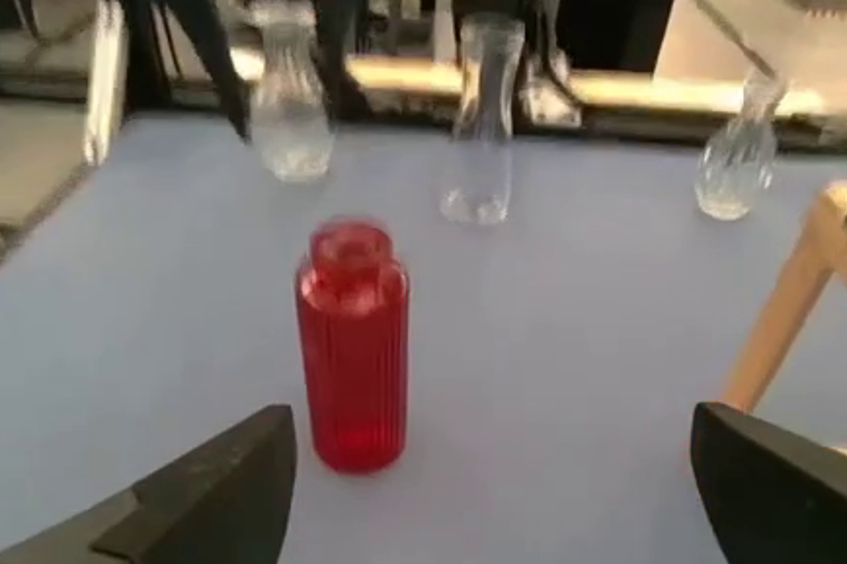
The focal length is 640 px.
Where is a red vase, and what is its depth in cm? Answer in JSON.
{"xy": [350, 274], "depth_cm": 27.1}
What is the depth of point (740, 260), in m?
0.501
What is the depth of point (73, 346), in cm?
39.8
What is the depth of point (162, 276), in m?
0.456
